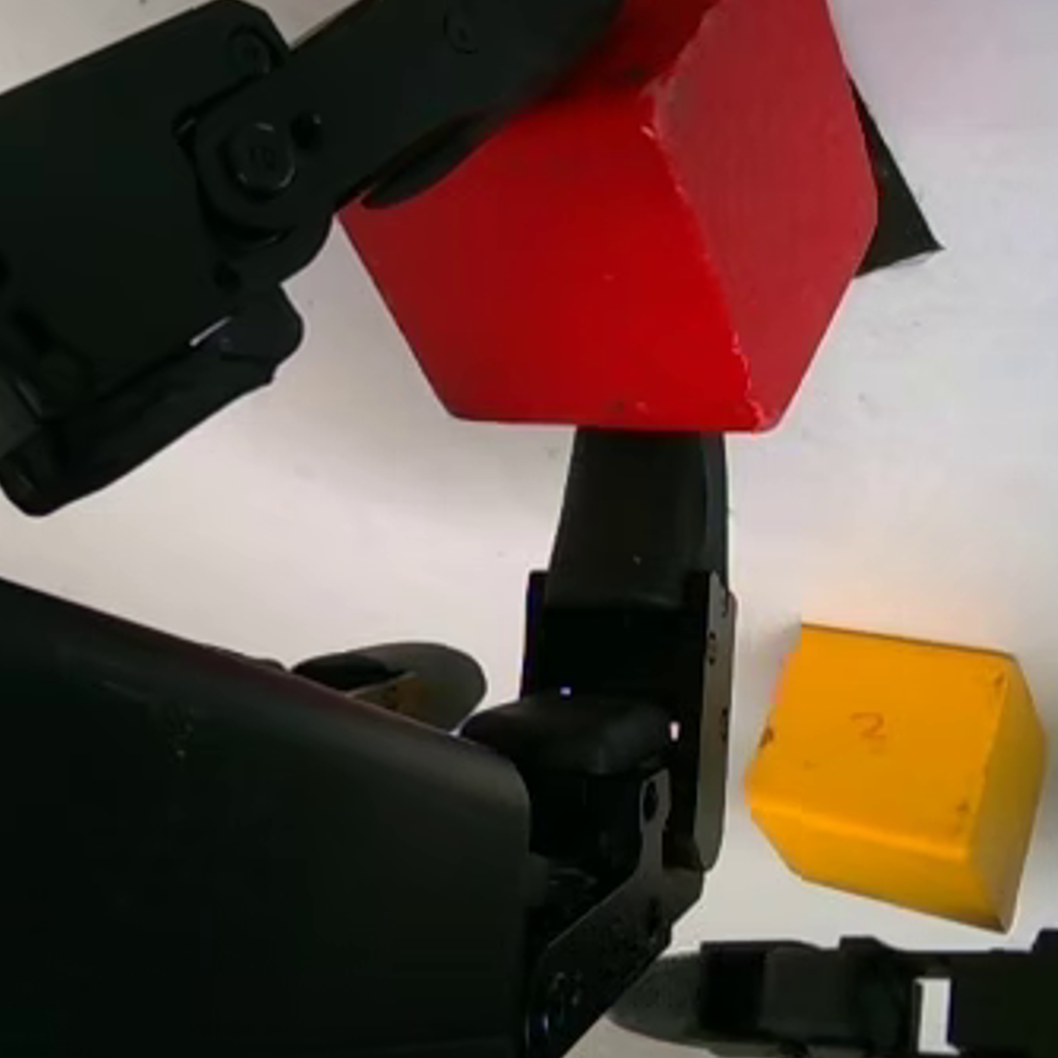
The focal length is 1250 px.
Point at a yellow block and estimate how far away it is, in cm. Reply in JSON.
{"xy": [898, 764], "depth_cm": 26.1}
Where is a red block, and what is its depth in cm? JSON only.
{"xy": [638, 261], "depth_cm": 12.8}
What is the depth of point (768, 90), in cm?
14.2
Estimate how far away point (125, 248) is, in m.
0.088
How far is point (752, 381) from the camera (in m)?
0.133
